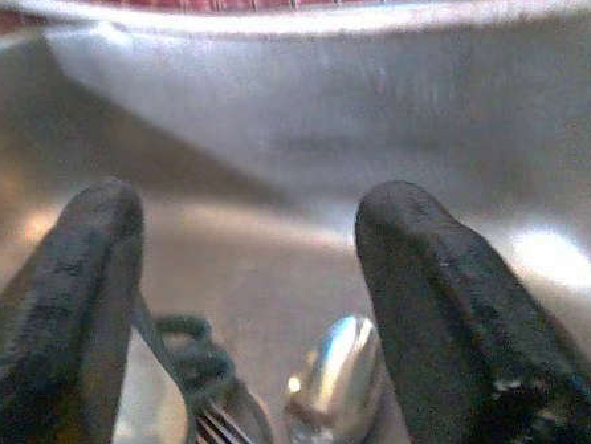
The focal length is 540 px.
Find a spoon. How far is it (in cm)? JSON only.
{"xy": [335, 394], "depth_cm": 24.3}
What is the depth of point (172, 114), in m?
0.302
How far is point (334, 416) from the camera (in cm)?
23.8
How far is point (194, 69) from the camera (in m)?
0.270
